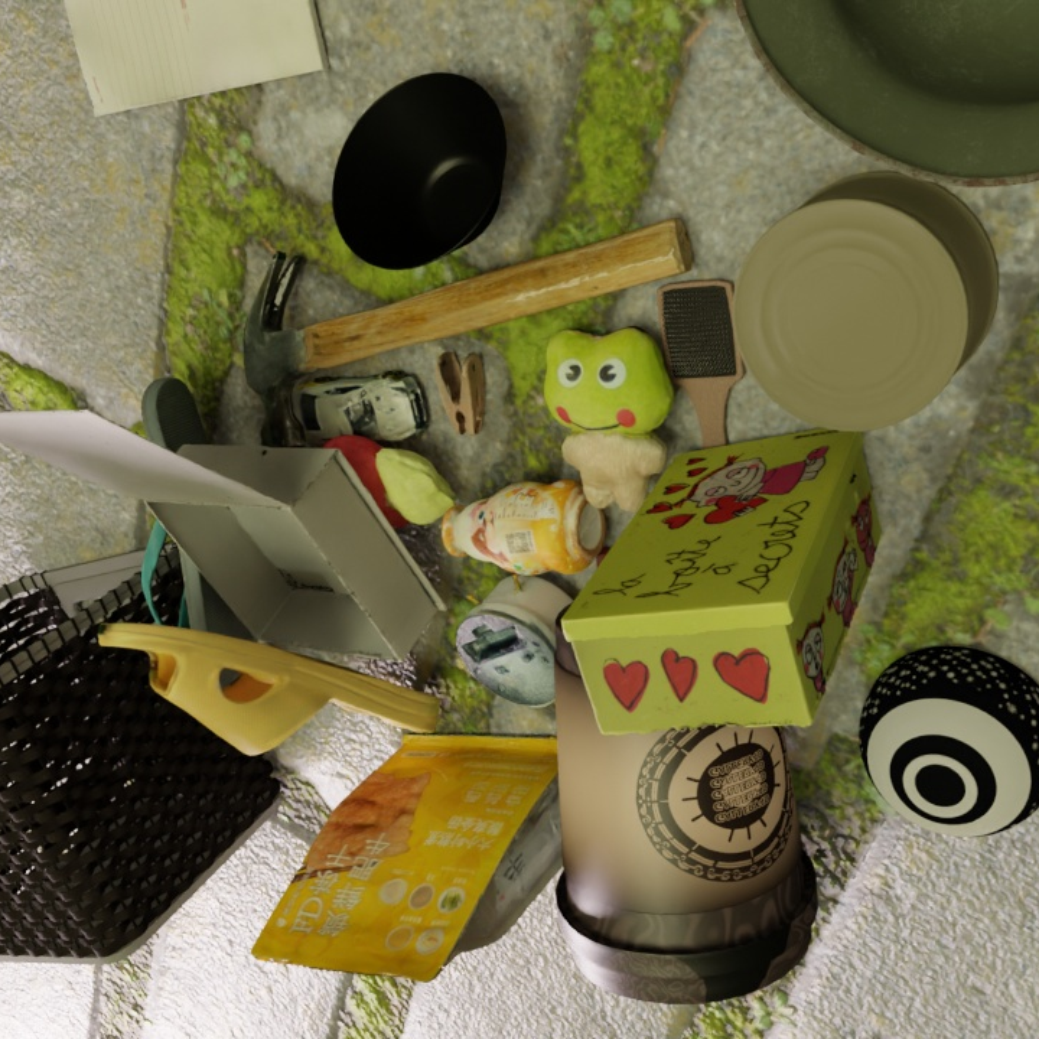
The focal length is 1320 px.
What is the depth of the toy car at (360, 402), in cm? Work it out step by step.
Opposite edges: (293, 415), (428, 404)
Actual size across the line of sight ≈ 9.5 cm
Size in the image = √((428 - 293)² + (415 - 404)²) = 135 px
Distance from the camera = focal length · actual size / size in the image = 1320 · 9.5 / 135 = 92.9 cm
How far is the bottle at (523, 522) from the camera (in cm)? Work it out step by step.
Opposite edges: (440, 527), (606, 527)
Actual size across the line of sight ≈ 11.2 cm
Size in the image = 606 - 440 = 166 px
Distance from the camera = focal length · actual size / size in the image = 1320 · 11.2 / 166 = 89.1 cm
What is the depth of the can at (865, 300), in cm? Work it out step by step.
Opposite edges: (732, 300), (998, 300)
Actual size across the line of sight ≈ 14.3 cm
Size in the image = 998 - 732 = 266 px
Distance from the camera = focal length · actual size / size in the image = 1320 · 14.3 / 266 = 71.0 cm
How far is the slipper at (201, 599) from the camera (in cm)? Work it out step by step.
Opposite edges: (157, 378), (222, 686)
Actual size across the line of sight ≈ 24.5 cm
Size in the image = √((222 - 157)² + (686 - 378)²) = 315 px
Distance from the camera = focal length · actual size / size in the image = 1320 · 24.5 / 315 = 102.7 cm
